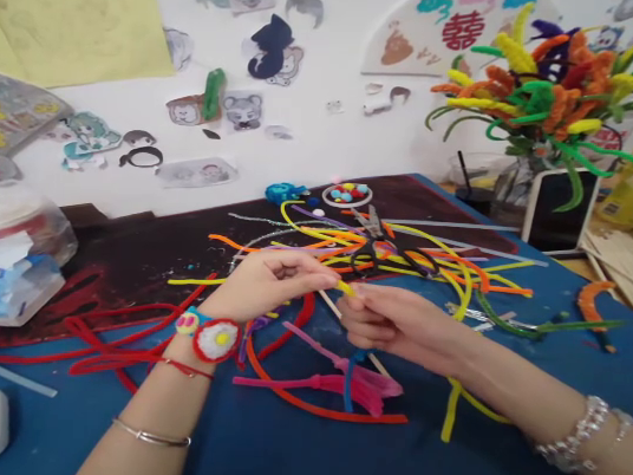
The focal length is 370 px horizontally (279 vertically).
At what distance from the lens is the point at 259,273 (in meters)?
0.319

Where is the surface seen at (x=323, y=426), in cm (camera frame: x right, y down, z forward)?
(0.1, 20.3, 34.2)

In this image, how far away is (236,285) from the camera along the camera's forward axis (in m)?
0.317

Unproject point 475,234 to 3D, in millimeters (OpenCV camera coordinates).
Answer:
(224, -12, 586)

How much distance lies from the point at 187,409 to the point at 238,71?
539mm

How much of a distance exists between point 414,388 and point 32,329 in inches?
16.63

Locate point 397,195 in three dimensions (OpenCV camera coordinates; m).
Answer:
(0.135, -0.101, 0.673)

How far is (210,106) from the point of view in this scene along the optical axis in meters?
0.518

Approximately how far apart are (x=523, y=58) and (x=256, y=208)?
44.8 cm

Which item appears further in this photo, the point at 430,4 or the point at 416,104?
the point at 416,104

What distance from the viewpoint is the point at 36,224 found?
0.443 m

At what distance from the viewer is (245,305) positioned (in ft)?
1.026

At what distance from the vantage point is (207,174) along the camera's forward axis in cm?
63.2

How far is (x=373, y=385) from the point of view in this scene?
362 millimetres

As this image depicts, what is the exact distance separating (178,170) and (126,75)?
21.0 cm

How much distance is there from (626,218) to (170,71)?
0.770 m

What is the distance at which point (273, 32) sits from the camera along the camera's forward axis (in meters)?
0.480

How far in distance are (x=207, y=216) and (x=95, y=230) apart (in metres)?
0.200

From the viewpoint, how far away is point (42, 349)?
1.279 feet
